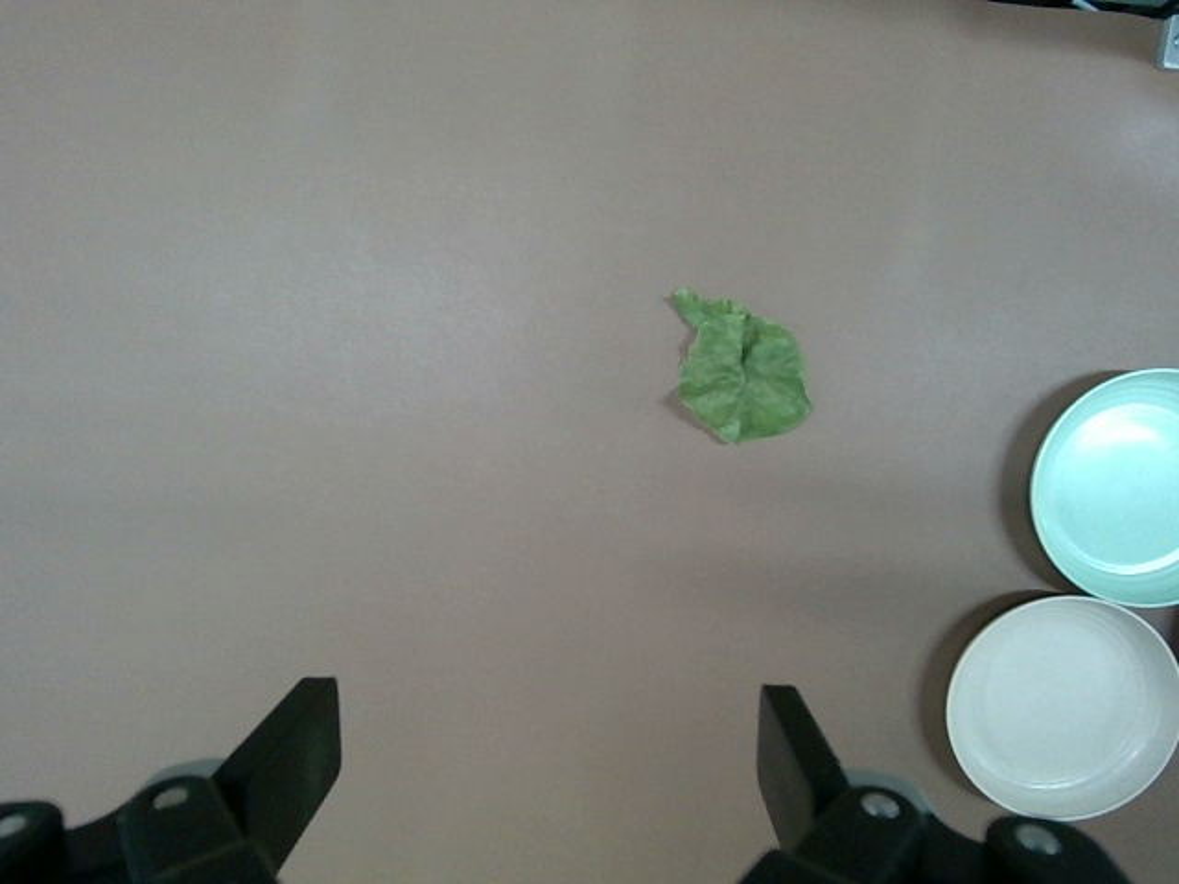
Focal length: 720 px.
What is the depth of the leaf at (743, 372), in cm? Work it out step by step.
True span ≈ 11.2 cm
Opposite edges: (739, 304), (747, 438)
Apparent span = sqrt((747 - 739)^2 + (438 - 304)^2) = 134 px
Distance = focal length * true span / apparent span = 720 * 11.2 / 134 = 60.2 cm
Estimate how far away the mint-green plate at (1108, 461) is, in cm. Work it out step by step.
True span ≈ 18.0 cm
Opposite edges: (1104, 383), (1104, 597)
Apparent span = 597 - 383 = 214 px
Distance = focal length * true span / apparent span = 720 * 18.0 / 214 = 60.6 cm
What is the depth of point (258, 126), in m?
0.588
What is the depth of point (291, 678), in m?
0.618
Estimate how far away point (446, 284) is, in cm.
59.6
